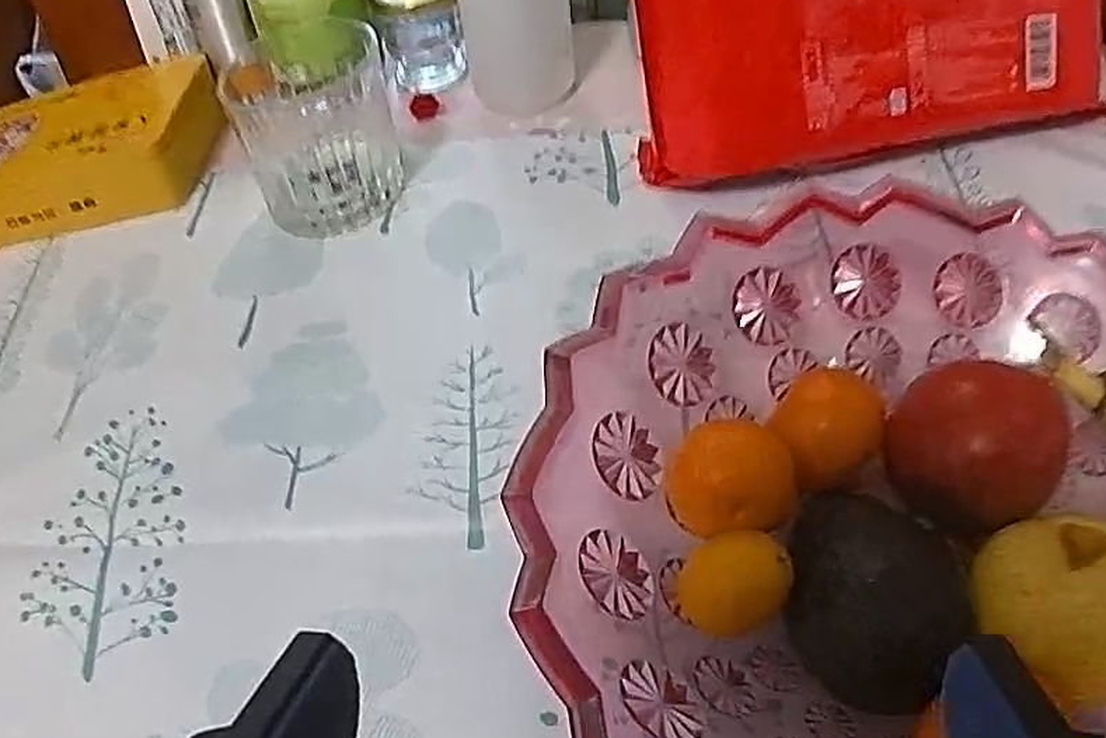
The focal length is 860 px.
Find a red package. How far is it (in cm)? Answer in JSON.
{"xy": [820, 7], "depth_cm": 36.2}
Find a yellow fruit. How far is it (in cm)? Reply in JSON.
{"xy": [733, 578], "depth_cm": 25.1}
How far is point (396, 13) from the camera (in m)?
0.454
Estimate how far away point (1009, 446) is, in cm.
26.3
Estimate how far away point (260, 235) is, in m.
0.423
